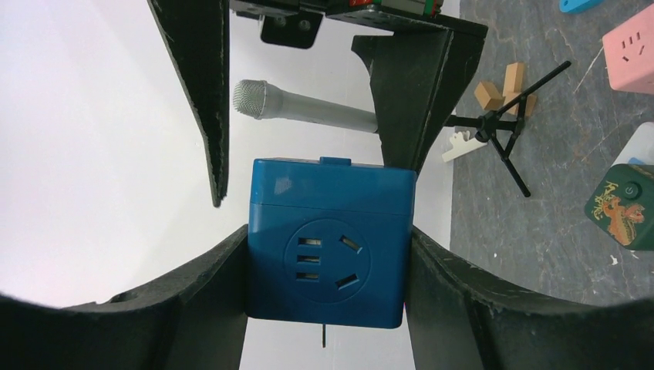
Question: Put a dot at the midpoint of the blue cube socket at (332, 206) and the pink adapter: is the blue cube socket to the dot's left or right?
Answer: left

Question: If the photo is rotated 90 degrees clockwise, which ends up farther right: the pink adapter or the blue cube socket?
Answer: the pink adapter

Question: Coming at the blue cube socket from the same side as the pink adapter: is that the left or right in the camera image?
Answer: right

Question: For someone behind the camera facing the same way, is the white power strip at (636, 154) on their right-hand side?
Answer: yes

